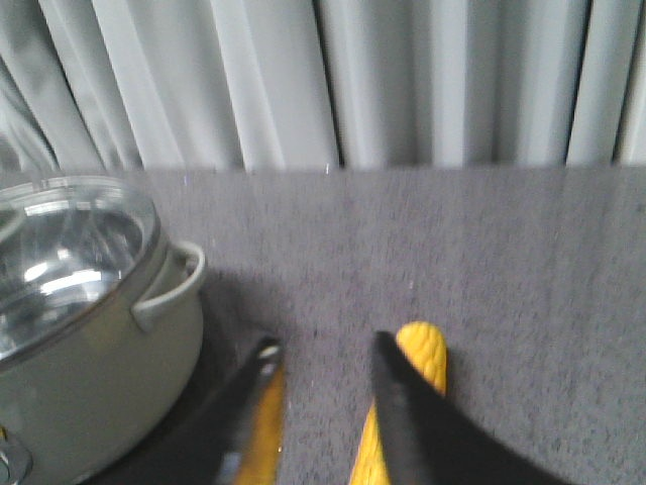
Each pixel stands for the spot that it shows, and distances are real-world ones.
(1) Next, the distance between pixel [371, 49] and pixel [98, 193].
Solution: About 37.1 centimetres
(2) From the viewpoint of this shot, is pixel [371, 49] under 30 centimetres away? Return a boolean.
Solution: False
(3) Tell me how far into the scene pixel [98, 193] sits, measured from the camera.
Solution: About 45.2 centimetres
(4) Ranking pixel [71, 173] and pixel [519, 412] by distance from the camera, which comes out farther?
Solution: Pixel [71, 173]
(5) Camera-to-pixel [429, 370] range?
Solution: About 34.7 centimetres
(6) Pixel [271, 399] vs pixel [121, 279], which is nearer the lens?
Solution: Pixel [271, 399]
